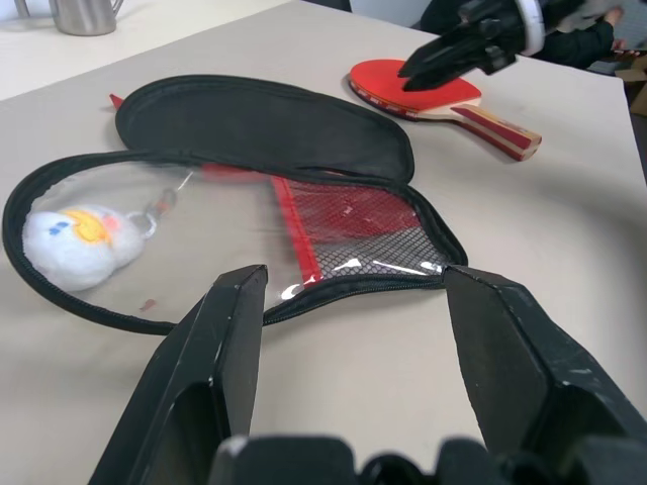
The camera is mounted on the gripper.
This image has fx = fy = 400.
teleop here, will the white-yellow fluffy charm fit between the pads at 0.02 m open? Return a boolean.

False

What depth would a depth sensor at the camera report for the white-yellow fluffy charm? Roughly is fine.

0.20 m

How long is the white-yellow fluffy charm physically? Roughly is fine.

0.06 m

